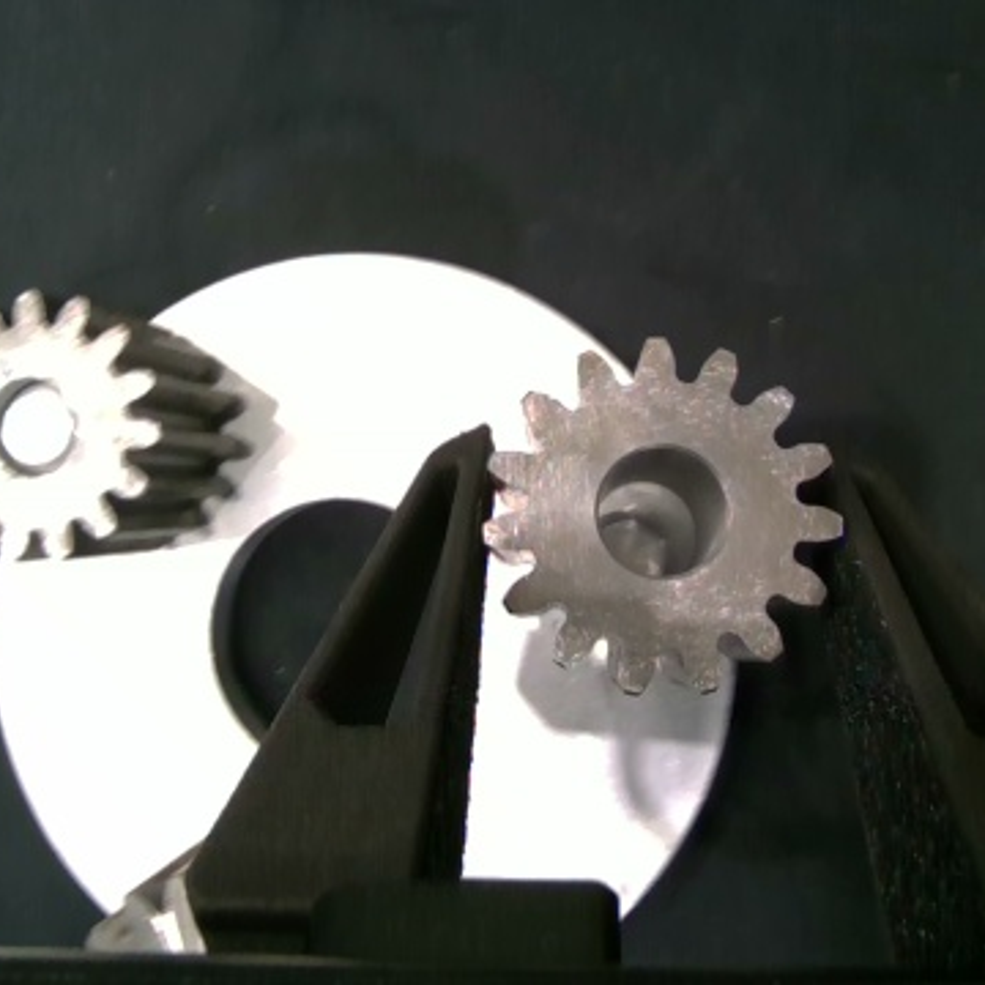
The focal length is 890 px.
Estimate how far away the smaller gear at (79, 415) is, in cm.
13.8
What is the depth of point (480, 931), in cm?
6.1
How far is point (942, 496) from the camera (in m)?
0.159
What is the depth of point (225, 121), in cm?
17.3
